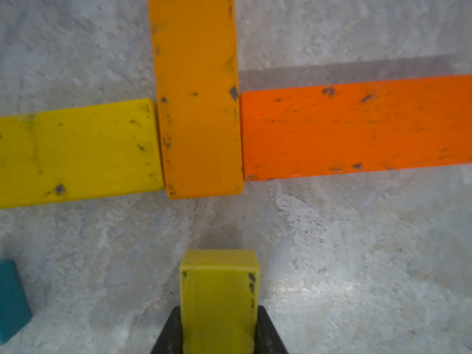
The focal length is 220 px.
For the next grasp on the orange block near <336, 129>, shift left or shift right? Right
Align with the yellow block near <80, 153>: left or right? Left
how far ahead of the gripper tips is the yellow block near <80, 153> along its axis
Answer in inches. 0.3 in
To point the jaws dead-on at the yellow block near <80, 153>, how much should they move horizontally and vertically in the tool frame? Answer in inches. Left: 1.9 in, up: 2.6 in
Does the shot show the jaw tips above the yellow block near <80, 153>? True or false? False
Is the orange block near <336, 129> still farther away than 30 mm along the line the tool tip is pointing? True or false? False
